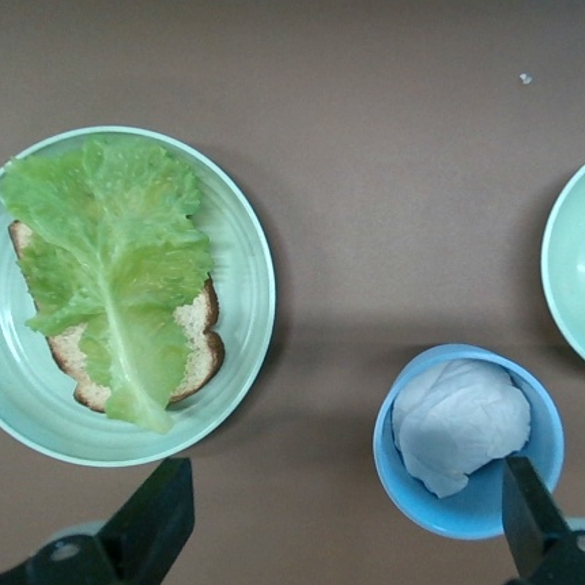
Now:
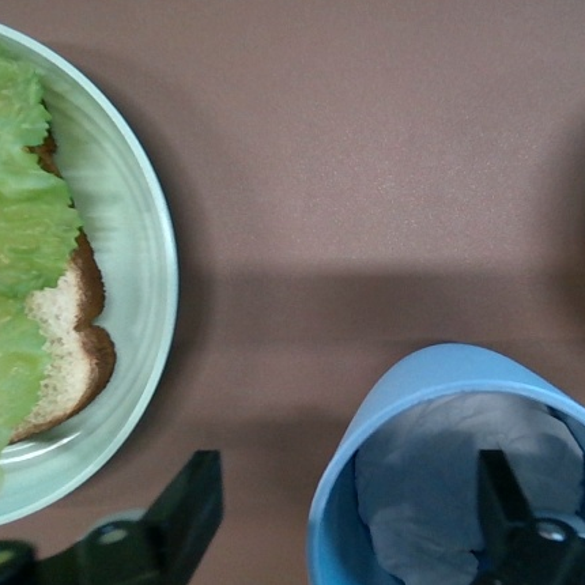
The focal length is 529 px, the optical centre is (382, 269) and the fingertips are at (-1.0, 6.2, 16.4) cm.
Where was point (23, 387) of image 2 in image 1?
[175, 368]
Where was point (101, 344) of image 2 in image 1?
[217, 343]
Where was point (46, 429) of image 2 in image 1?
[179, 400]
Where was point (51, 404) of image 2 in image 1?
[184, 383]
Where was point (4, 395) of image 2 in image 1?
[164, 372]
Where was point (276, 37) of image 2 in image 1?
[339, 141]
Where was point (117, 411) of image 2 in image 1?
[226, 389]
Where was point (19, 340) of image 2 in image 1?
[172, 338]
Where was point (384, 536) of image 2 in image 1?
[410, 458]
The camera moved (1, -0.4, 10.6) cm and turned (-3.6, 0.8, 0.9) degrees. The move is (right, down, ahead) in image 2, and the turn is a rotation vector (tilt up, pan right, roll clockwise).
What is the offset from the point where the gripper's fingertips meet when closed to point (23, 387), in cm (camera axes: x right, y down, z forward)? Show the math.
Same point in image 1: (175, 368)
Lens distortion: small
Without the rotation = (175, 368) rotated by (3.6, -0.8, -0.9) degrees = (170, 338)
Disparity in x = 170 - 23 = 147 px
Pixels from centre = 170 - 382 = -212 px
Depth = (focal length * move right - pixels from centre * move ahead) / disparity = (529 * 1 - (-212) * 10.6) / 147 = (529 - (-2247.2)) / 147 = 2776.2 / 147 = 18.9 cm
Right of the camera ~ -13.0 cm
Down from the camera ~ 4.2 cm
From the fingertips = (right, down, depth) - fingertips = (-13.0, 4.2, 18.9) - (-1.0, 6.2, 16.4) = (-12.0, -2.0, 2.5) cm
Between the fingers? no
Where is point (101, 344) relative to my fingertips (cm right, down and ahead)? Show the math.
Same point in image 1: (217, 343)
Lens distortion: small
Without the rotation = (217, 343) rotated by (3.6, -0.8, -0.9) degrees = (211, 312)
Disparity in x = 211 - 101 = 110 px
Pixels from centre = 211 - 382 = -171 px
Depth = (focal length * move right - pixels from centre * move ahead) / disparity = (529 * 1 - (-171) * 10.6) / 110 = (529 - (-1812.6)) / 110 = 2341.6 / 110 = 21.3 cm
Right of the camera = (x - centre x) * depth / focal length = (101 - 382) * 21.3 / 529 = -11.3 cm
Down from the camera = (y - centre y) * depth / focal length = (344 - 269) * 21.3 / 529 = 3.0 cm
From the fingertips = (right, down, depth) - fingertips = (-11.3, 3.0, 21.3) - (-1.0, 6.2, 16.4) = (-10.3, -3.2, 4.9) cm
Between the fingers? no
